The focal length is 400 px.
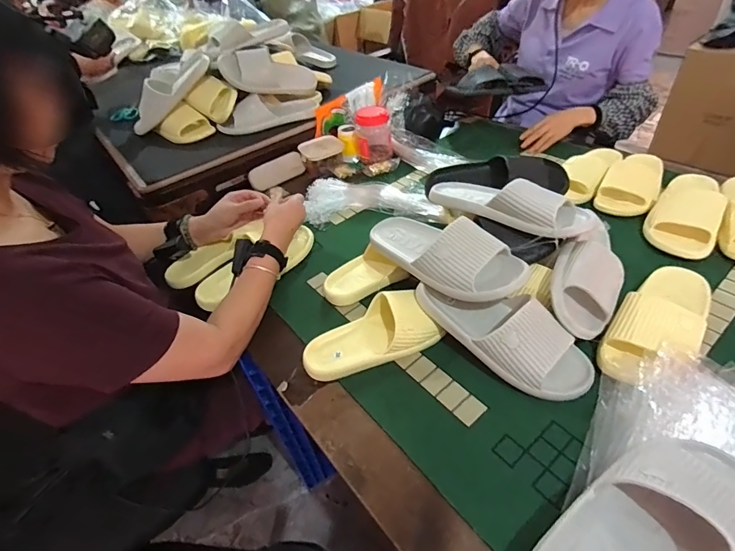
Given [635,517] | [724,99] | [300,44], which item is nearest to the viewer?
[635,517]

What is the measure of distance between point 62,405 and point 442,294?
0.578 metres

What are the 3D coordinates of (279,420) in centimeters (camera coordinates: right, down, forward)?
(-17.8, 29.4, 81.5)

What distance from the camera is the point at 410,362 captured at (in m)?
0.599

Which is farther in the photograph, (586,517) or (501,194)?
(501,194)

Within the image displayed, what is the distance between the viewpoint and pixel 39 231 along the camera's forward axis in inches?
21.35

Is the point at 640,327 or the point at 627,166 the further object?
the point at 627,166

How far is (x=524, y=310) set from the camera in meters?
0.542

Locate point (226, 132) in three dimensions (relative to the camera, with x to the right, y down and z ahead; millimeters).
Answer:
(-361, -368, 1031)

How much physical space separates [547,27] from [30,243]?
3.999ft

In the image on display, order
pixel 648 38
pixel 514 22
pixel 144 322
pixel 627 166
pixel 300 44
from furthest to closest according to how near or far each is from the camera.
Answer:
pixel 300 44 > pixel 514 22 > pixel 648 38 > pixel 627 166 > pixel 144 322

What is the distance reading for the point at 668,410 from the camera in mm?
466

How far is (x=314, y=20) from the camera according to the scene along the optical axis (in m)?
2.345

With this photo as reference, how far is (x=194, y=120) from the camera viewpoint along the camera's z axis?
40.22 inches

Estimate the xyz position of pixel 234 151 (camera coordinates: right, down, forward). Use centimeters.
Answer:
(-32.8, -30.8, 99.2)

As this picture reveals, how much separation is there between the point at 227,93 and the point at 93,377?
0.784 metres

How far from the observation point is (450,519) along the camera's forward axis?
1.463 feet

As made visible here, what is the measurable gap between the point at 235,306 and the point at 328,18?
2.484 metres

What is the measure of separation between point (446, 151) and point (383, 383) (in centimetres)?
70.2

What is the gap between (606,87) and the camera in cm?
104.7

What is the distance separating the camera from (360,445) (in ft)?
1.726

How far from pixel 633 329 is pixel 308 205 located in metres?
0.645

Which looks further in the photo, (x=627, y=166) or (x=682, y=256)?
(x=627, y=166)
